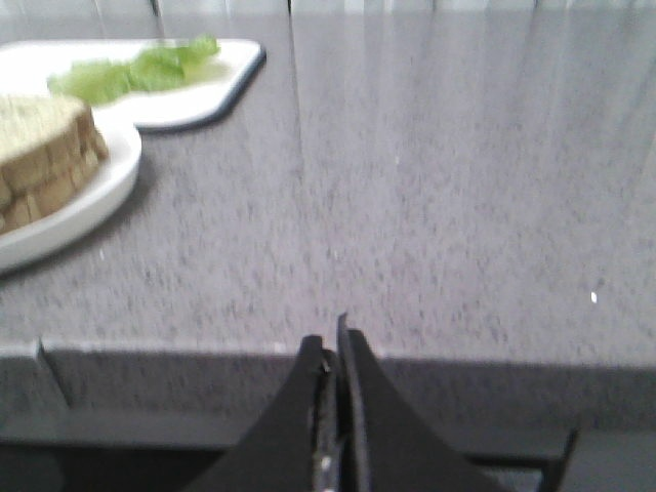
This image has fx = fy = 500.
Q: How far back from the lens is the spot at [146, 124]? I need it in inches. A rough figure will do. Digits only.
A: 15
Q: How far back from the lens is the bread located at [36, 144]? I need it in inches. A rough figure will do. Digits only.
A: 10
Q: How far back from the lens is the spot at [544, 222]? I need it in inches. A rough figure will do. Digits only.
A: 10
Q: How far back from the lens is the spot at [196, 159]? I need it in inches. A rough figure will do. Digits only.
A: 13
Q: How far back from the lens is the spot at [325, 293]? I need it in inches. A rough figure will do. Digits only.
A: 9
